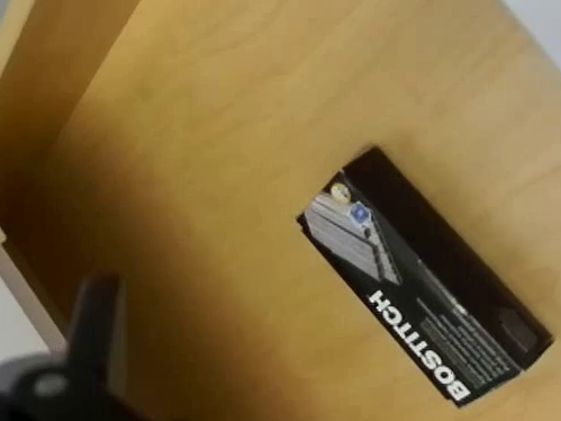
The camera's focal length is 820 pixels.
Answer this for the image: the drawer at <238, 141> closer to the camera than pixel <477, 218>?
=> No.
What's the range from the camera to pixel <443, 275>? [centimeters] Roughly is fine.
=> Somewhere near 36 centimeters.
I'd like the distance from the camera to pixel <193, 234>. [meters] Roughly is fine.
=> The depth is 0.46 meters.
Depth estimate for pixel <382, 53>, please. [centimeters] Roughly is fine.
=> I'd estimate 35 centimeters.
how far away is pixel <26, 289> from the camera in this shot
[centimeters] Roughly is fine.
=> Pixel <26, 289> sits about 42 centimeters away.
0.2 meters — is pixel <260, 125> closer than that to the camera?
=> No.
